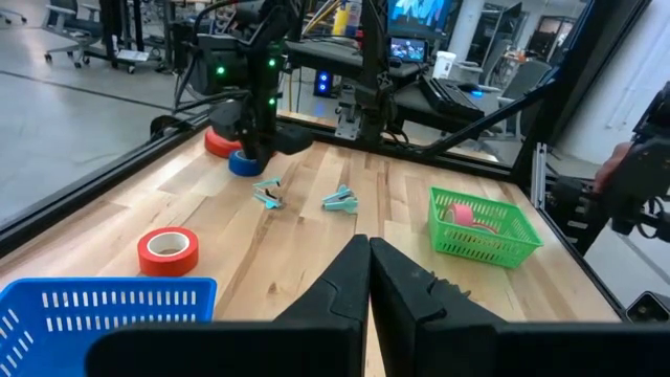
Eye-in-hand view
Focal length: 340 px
Point (345,29) or point (133,323), which one's closer?
Answer:
It's point (133,323).
From where this photo was taken, how far away is point (514,135)?
Answer:
Roughly 884mm from the viewpoint.
Is it more than 200mm from the camera to point (88,287)?
Answer:
yes
Camera-to-point (295,74) range?
Answer:
1512mm from the camera.
how about point (424,304), is it farther than 86mm from the camera
Answer:
no
What's the range from the camera to point (486,100)?
Answer:
1289mm or so.
If I drew a straight line from point (345,29) to point (88,287), how long would it be?
Answer:
Around 1603mm, point to point.
